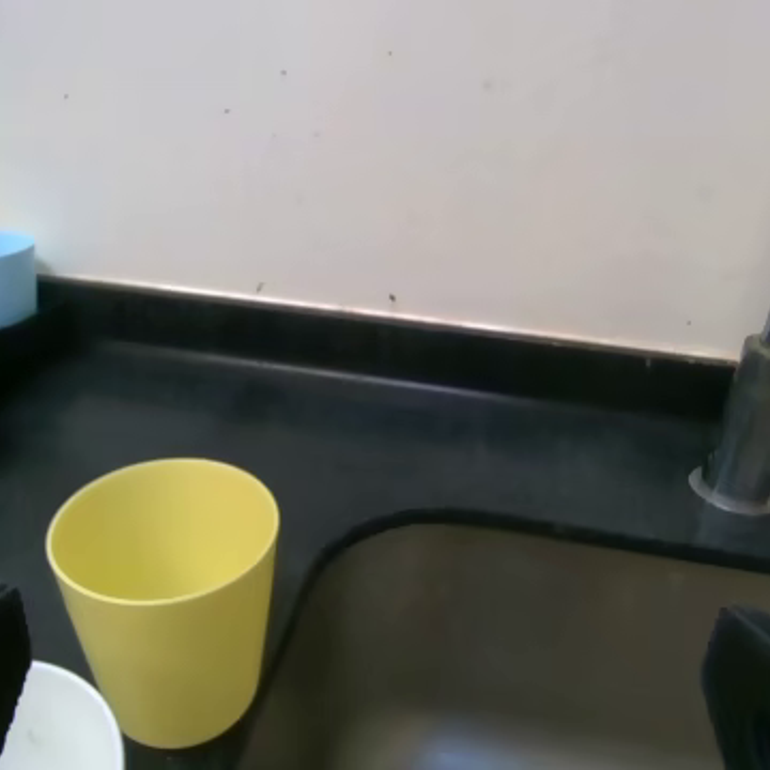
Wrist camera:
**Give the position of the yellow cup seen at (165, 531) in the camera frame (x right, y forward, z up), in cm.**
(-7.9, 26.8, -5.3)

